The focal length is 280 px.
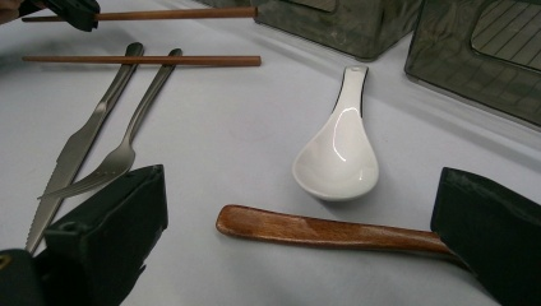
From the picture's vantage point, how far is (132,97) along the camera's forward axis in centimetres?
23.6

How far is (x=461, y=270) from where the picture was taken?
11.5cm

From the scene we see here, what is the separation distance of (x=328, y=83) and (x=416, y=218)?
11.6cm

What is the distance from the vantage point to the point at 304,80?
8.47 inches

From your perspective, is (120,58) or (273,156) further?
(120,58)

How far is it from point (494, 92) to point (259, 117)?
0.469 ft

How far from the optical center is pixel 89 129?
212mm

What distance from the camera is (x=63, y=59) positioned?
28.8 cm

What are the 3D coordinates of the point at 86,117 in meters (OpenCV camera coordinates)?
(-0.152, -0.029, 0.227)

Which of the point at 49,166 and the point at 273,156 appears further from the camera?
the point at 49,166

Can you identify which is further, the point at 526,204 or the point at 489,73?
the point at 489,73

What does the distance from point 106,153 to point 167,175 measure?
0.189 ft

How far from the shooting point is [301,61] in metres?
0.233

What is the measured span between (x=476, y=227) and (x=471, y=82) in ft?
0.444

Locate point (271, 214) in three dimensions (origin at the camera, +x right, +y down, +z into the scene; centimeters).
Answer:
(0.0, 3.1, 13.8)

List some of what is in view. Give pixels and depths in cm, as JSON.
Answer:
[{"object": "wooden spoon", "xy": [332, 231], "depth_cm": 12.8}]

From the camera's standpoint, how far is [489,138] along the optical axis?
6.12 inches

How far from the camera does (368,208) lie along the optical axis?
0.139 metres
